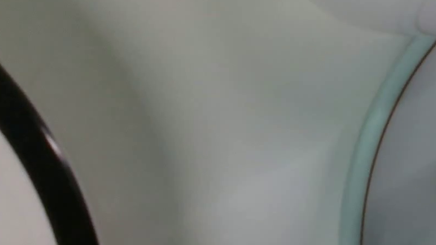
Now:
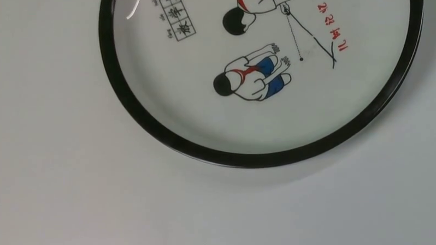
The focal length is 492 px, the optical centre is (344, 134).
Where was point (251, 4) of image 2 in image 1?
out of view
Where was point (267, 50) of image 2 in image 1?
out of view
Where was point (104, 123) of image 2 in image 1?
out of view
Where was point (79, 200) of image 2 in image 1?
out of view
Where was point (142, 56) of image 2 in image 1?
out of view
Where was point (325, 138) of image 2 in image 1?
out of view
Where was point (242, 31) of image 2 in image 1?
out of view
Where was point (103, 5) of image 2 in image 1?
out of view
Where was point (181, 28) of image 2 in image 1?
out of view
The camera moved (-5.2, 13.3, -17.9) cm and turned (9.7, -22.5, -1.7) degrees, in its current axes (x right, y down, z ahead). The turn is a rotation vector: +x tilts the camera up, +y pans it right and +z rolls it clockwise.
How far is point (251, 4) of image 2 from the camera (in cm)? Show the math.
In image 1: out of view, so can't triangulate
Estimated depth ~ 30.5 cm
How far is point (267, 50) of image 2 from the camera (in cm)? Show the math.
In image 1: out of view, so can't triangulate
Estimated depth ~ 29.8 cm
